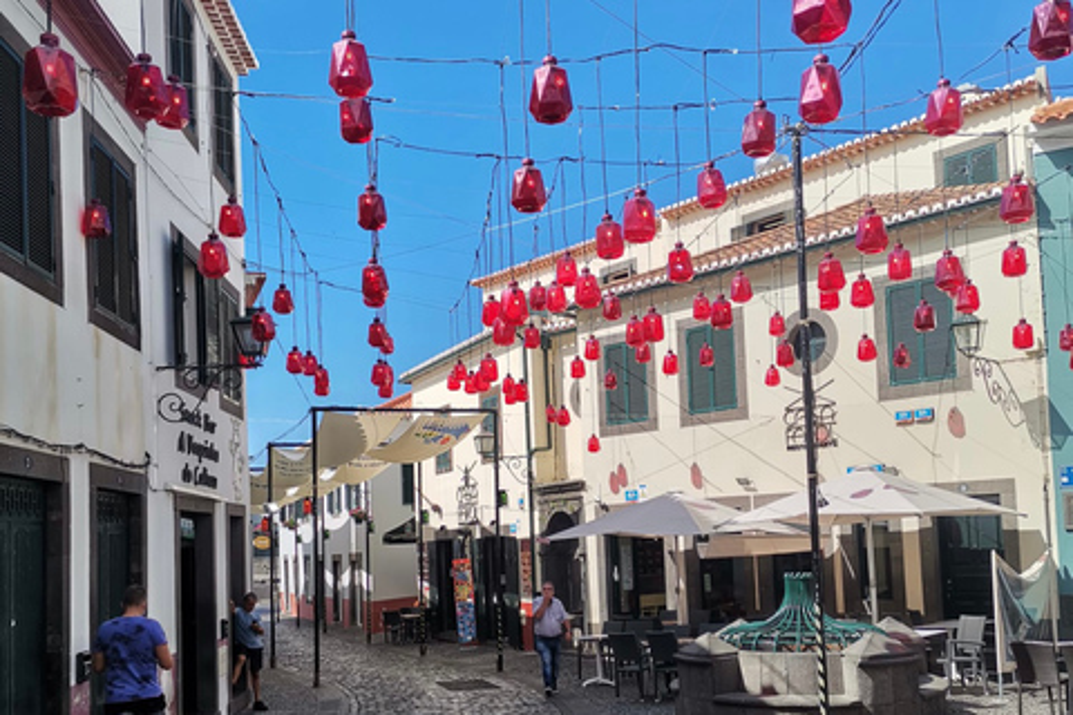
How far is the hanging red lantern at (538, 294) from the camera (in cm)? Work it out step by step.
Opposite edges: (537, 280), (537, 311)
True size ≈ 35.5 cm
Apparent size = 311 − 280 = 31 px
Focal length ≈ 1280 px
Depth = focal length × true size / apparent size = 1280 × 35.5 / 31 = 1465.8 cm
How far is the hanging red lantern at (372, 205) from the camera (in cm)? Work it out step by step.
Opposite edges: (371, 184), (371, 231)
True size ≈ 39.4 cm
Apparent size = 231 − 184 = 47 px
Depth = focal length × true size / apparent size = 1280 × 39.4 / 47 = 1073.0 cm
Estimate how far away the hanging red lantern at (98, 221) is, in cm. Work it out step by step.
Opposite edges: (96, 199), (96, 238)
True size ≈ 31.6 cm
Apparent size = 238 − 199 = 39 px
Depth = focal length × true size / apparent size = 1280 × 31.6 / 39 = 1037.1 cm
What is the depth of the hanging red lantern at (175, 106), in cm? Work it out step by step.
Opposite edges: (177, 77), (161, 127)
True size ≈ 35.6 cm
Apparent size = √((177 − 161)² + (127 − 77)²) = 52 px
Depth = focal length × true size / apparent size = 1280 × 35.6 / 52 = 876.3 cm
